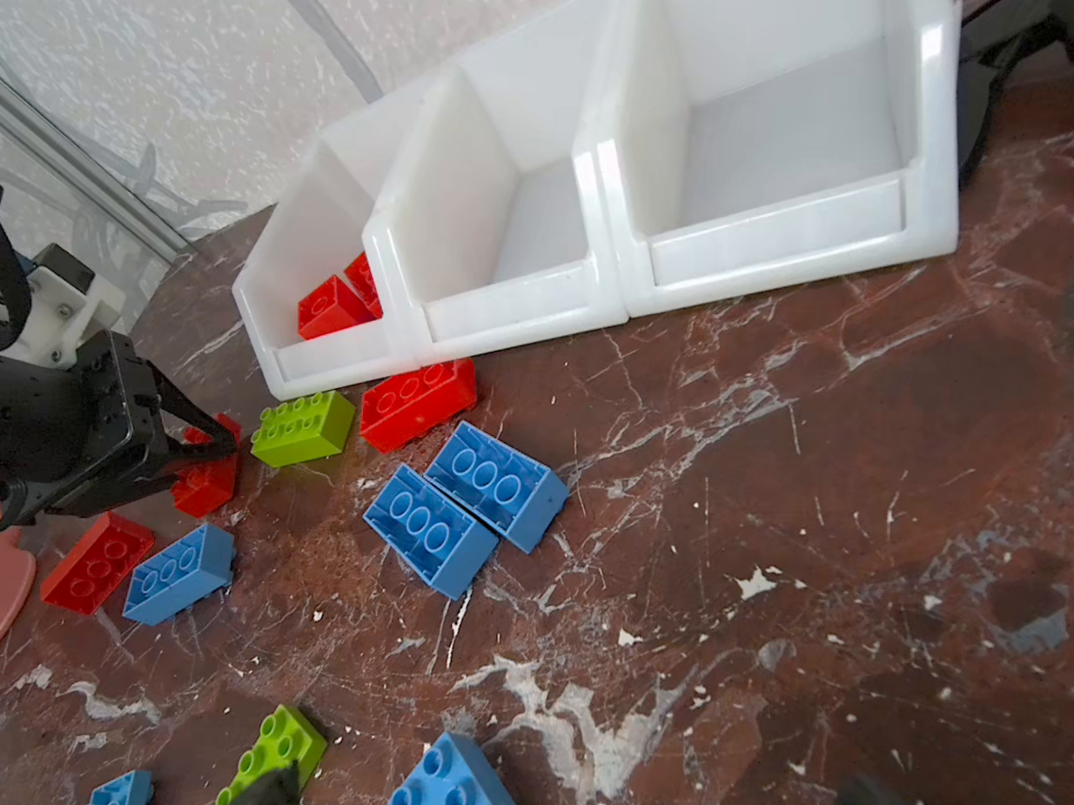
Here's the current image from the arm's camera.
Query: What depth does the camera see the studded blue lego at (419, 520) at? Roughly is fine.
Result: Roughly 0.27 m from the viewpoint.
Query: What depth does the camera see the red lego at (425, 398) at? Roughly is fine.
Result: Roughly 0.31 m from the viewpoint.
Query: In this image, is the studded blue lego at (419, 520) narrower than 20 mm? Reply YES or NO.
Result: NO.
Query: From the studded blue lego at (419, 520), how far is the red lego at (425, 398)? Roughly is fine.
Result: My estimate is 0.07 m.
